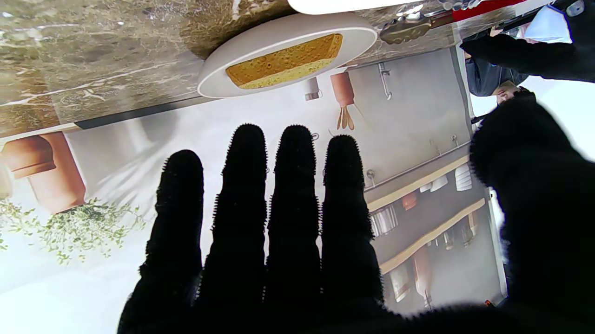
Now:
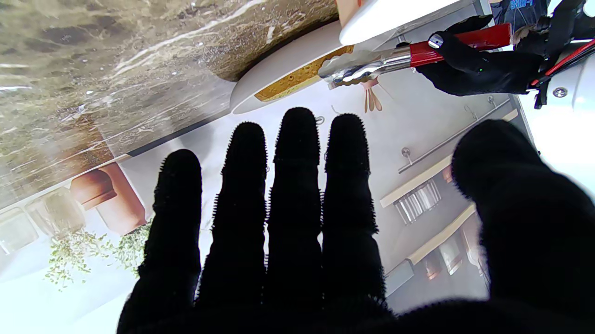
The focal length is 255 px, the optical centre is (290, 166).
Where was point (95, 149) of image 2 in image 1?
[31, 104]
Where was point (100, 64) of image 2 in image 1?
out of view
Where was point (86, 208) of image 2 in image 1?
[16, 177]
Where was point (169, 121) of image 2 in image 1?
[124, 92]
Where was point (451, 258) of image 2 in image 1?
[399, 285]
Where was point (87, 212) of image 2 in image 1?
[17, 181]
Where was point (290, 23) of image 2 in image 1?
[258, 1]
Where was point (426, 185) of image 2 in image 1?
[385, 209]
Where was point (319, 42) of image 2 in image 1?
[287, 30]
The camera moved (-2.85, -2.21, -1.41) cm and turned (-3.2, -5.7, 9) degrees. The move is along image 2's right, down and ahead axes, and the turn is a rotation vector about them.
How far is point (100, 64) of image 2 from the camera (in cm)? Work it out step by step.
Match in image 1: out of view, so can't triangulate
Estimated depth ≈ 14.8 cm
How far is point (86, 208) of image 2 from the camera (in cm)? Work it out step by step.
Match in image 1: (16, 177)
Lens distortion: too large to triangulate
Estimated depth ≈ 55.8 cm
